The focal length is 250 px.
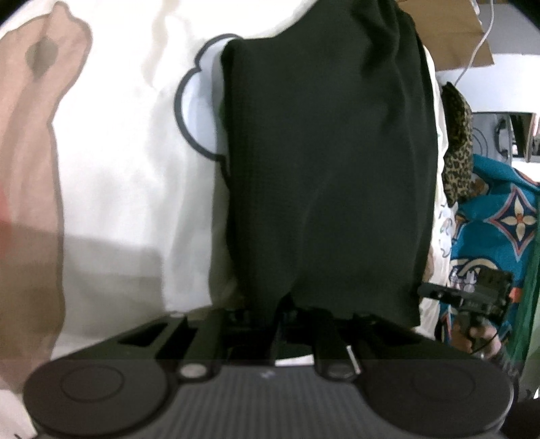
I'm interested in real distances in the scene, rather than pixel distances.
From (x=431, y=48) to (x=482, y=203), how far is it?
443mm

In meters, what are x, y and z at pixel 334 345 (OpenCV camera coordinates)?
(0.022, 0.036, 0.074)

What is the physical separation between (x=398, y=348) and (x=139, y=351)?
8.3 centimetres

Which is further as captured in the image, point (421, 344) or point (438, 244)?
point (438, 244)

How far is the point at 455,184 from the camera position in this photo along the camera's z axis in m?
0.439

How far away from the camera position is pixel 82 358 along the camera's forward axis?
0.056m

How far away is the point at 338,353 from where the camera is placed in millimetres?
69

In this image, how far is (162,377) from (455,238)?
729 mm

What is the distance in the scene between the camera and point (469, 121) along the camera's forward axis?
1.328 ft

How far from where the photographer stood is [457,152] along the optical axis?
1.371 feet

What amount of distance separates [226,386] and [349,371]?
33 mm

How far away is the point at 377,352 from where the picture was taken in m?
0.068

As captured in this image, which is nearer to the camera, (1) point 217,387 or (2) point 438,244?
(1) point 217,387

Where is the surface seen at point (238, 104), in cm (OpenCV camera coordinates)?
(-1.5, -6.6, 11.6)

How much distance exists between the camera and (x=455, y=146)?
42.1 centimetres

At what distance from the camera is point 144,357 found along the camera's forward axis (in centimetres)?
6.3

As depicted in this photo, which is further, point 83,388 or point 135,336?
point 135,336
